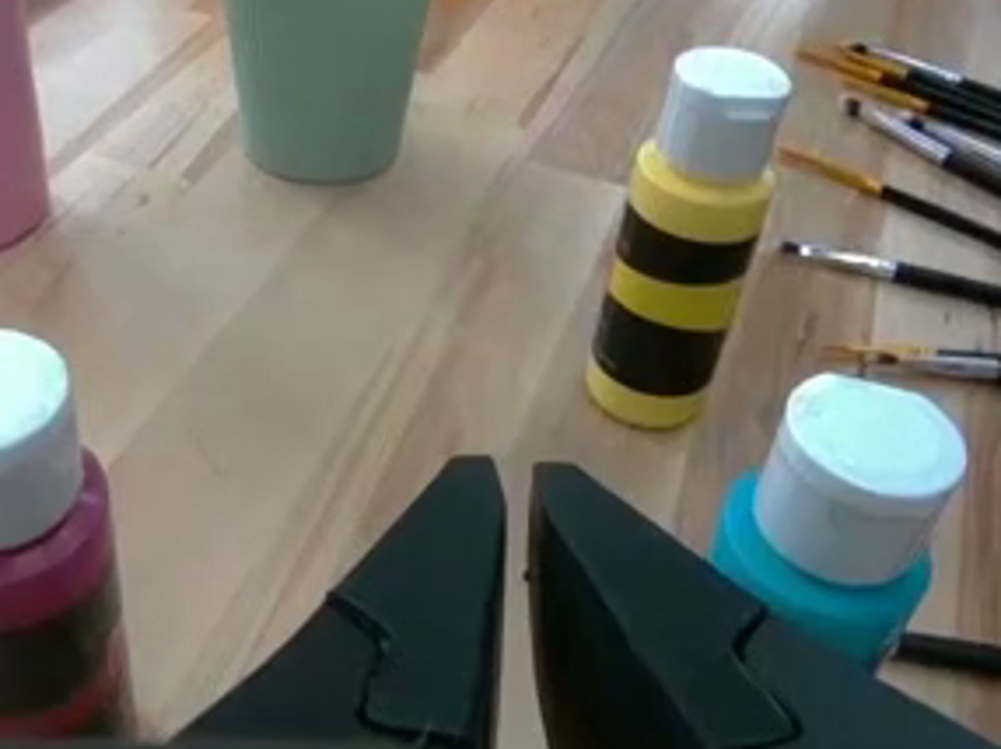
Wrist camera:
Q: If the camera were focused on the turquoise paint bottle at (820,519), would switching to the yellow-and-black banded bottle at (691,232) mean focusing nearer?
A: no
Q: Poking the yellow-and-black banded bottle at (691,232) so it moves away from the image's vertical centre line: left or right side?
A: left
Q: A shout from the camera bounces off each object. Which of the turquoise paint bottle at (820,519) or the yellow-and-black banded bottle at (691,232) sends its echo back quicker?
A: the turquoise paint bottle
